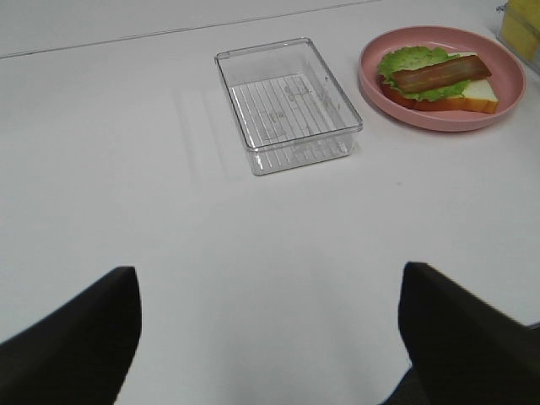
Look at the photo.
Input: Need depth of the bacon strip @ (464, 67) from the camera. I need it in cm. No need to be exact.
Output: 54 centimeters.
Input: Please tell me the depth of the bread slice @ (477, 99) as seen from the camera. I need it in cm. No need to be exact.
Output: 52 centimeters.
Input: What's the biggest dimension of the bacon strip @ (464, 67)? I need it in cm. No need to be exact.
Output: 12 centimeters.
